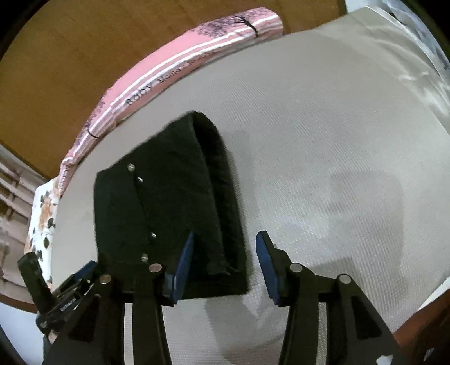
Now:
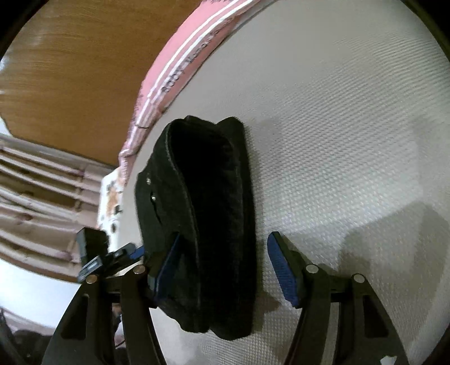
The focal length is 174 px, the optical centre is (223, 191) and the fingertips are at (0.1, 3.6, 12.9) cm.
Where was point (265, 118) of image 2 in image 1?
[233, 130]
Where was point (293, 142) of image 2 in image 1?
[260, 150]
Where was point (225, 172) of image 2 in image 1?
[218, 172]
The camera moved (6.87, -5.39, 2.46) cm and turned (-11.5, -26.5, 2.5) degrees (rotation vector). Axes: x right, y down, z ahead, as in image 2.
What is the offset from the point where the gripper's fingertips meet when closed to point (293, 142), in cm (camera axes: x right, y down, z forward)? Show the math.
In image 1: (260, 150)
Lens distortion: small
Without the rotation = (260, 150) rotated by (11.5, 26.5, -2.5) degrees = (367, 89)
Shift in x = 367 - 293 = 74 px
Pixels from centre = 367 - 223 = 144 px
Depth = (focal length · move right - pixels from centre · move ahead) / shift = (174 · 6.87 - 144 · 2.46) / 74 = (1195.38 - 354.24) / 74 = 841.14 / 74 = 11.4 cm
Right of the camera ≈ 5.0 cm
Down from the camera ≈ -3.5 cm
Offset = (right, down, depth) - fingertips = (5.0, -3.5, 11.4) - (0.1, 3.6, 12.9) = (4.9, -7.1, -1.5) cm
Would the fingertips close on that exact spot? no
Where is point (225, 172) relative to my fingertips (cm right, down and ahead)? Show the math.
In image 1: (218, 172)
Lens distortion: small
Without the rotation = (218, 172) rotated by (11.5, 26.5, -2.5) degrees = (304, 129)
Shift in x = 304 - 225 = 79 px
Pixels from centre = 304 - 223 = 81 px
Depth = (focal length · move right - pixels from centre · move ahead) / shift = (174 · 6.87 - 81 · 2.46) / 79 = (1195.38 - 199.26) / 79 = 996.12 / 79 = 12.6 cm
Right of the camera = (x - centre x) · depth / focal length = (225 - 223) · 12.6 / 174 = 0.1 cm
Down from the camera = (y - centre y) · depth / focal length = (172 - 191) · 12.6 / 174 = -1.4 cm
Offset = (right, down, depth) - fingertips = (0.1, -1.4, 12.6) - (0.1, 3.6, 12.9) = (0.0, -5.0, -0.3) cm
Would the fingertips close on that exact spot? no
